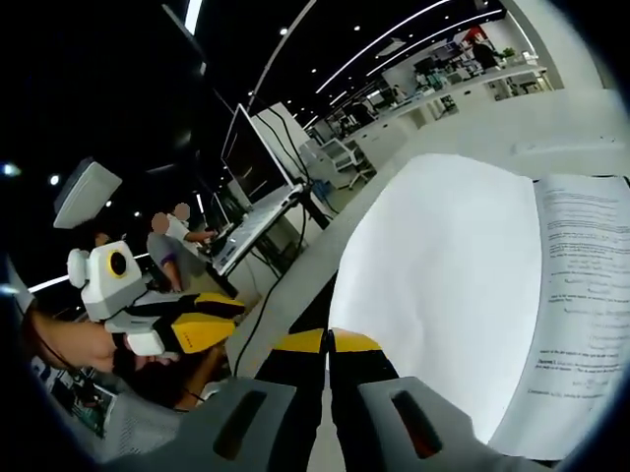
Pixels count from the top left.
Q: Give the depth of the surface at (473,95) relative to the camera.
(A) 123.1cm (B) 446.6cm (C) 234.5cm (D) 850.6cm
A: (A) 123.1cm
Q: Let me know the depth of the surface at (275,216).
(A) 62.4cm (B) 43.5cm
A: (B) 43.5cm
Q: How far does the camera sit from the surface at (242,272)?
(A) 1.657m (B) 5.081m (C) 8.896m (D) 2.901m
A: (A) 1.657m
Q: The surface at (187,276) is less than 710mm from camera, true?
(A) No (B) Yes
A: (A) No
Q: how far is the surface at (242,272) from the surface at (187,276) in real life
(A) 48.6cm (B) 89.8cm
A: (A) 48.6cm
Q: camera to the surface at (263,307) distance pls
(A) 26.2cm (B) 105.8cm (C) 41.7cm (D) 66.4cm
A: (C) 41.7cm
